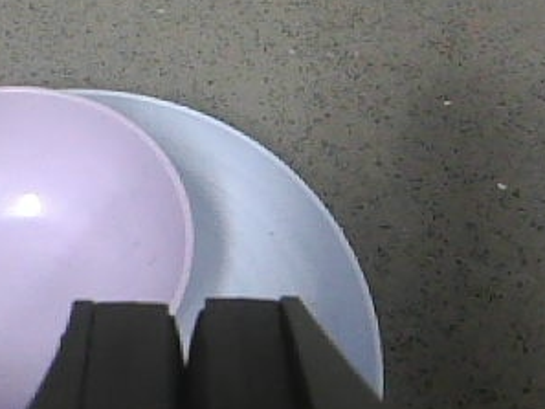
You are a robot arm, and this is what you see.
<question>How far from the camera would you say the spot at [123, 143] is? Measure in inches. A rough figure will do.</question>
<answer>approximately 13in</answer>
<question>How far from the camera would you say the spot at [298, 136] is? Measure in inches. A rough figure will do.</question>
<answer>approximately 16in</answer>
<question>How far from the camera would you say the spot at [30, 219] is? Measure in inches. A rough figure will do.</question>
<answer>approximately 14in</answer>
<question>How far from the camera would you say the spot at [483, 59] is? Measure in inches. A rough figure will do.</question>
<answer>approximately 18in</answer>
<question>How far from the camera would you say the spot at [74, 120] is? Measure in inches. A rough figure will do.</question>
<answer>approximately 13in</answer>
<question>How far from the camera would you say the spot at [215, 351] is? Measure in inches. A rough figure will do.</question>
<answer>approximately 4in</answer>
